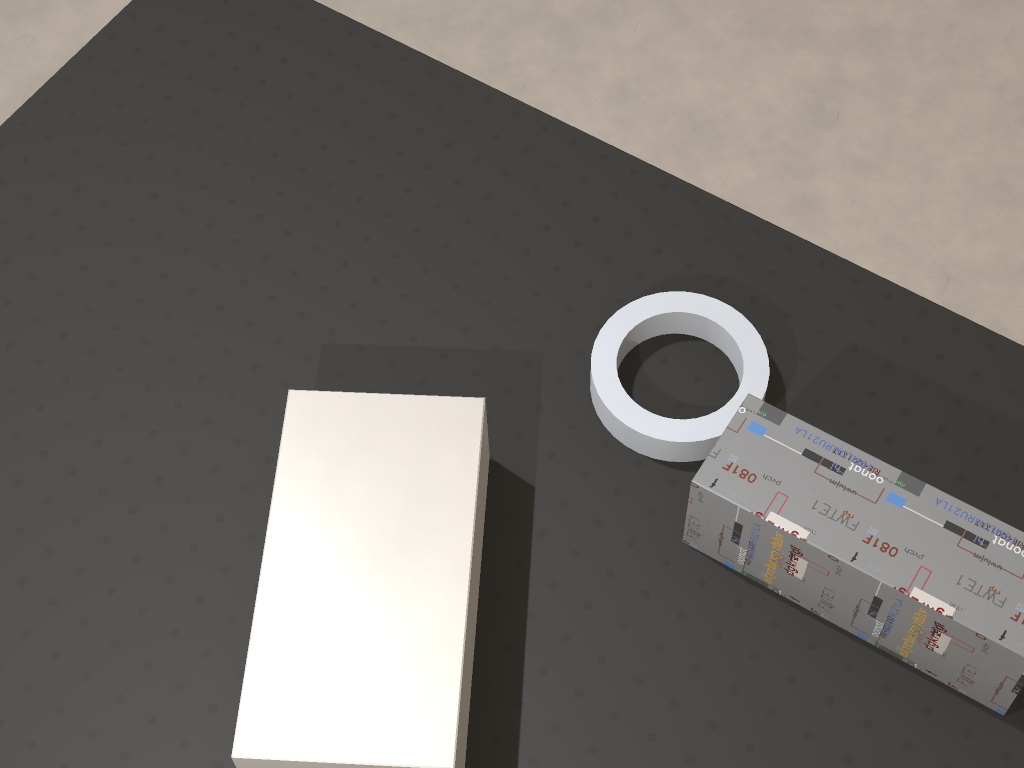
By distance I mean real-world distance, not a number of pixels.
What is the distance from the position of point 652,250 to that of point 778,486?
0.759 ft

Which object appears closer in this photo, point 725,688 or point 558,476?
point 725,688

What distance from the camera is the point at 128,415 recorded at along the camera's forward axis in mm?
1002

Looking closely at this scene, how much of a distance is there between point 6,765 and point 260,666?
0.164 metres

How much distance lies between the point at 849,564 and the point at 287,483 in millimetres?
303

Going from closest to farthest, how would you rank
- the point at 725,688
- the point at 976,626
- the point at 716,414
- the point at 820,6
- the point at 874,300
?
the point at 976,626, the point at 725,688, the point at 716,414, the point at 874,300, the point at 820,6

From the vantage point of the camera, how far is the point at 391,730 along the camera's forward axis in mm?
822

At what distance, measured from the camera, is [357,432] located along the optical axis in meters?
0.912

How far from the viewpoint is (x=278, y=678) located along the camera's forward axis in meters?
0.838

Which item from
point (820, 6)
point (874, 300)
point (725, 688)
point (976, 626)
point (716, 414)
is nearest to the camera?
point (976, 626)

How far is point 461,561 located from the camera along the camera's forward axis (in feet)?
2.852

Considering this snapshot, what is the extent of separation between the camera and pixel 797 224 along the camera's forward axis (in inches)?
81.47

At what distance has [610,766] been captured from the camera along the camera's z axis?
88.0cm

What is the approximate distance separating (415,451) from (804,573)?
0.222 metres

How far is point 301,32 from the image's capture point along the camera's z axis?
1164mm

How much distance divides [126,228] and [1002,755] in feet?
2.059

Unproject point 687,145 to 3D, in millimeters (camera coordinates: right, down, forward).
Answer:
(228, -310, 2140)

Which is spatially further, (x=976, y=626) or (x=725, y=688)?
(x=725, y=688)

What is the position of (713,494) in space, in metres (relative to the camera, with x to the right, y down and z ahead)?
(0.108, 0.059, 0.883)

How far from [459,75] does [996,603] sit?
525mm

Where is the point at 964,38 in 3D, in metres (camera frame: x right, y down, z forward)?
(0.612, -0.468, 2.226)

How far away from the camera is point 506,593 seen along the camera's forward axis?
0.935 m
